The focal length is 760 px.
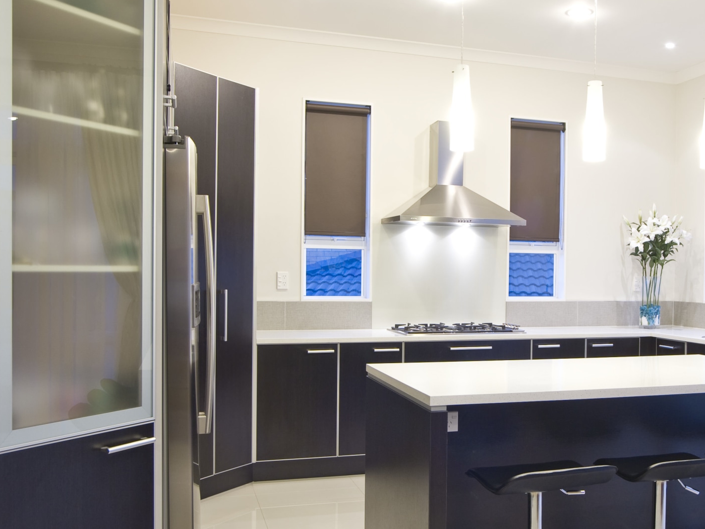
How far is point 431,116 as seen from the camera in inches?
215

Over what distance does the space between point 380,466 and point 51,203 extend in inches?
61.5

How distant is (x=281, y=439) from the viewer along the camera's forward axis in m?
4.72

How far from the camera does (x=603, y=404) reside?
9.30 feet

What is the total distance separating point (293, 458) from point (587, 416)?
7.82ft

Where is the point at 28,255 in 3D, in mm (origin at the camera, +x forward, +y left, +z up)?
(2075, 813, 21)

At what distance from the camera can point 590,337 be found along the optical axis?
5.11 meters

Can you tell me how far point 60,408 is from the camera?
2135 mm

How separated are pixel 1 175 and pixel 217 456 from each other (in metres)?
2.80

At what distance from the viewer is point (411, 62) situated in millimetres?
5441

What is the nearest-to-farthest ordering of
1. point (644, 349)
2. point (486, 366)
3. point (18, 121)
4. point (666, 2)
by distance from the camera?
point (18, 121) → point (486, 366) → point (666, 2) → point (644, 349)

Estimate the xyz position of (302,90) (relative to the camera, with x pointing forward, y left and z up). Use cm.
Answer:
(529, 32, 118)

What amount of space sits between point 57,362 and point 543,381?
5.04 feet

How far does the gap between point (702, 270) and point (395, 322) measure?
244 centimetres

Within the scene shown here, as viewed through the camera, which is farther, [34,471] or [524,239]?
[524,239]

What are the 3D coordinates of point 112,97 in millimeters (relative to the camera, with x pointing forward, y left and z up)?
(2276, 665, 469)

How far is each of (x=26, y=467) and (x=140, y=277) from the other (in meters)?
0.59

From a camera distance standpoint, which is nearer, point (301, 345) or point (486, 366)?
point (486, 366)

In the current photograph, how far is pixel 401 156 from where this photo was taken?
541cm

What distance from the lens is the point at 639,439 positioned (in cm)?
286

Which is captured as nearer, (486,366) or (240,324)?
(486,366)

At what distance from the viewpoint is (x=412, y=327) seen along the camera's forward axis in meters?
5.18

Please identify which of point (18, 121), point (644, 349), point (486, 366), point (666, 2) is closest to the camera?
point (18, 121)
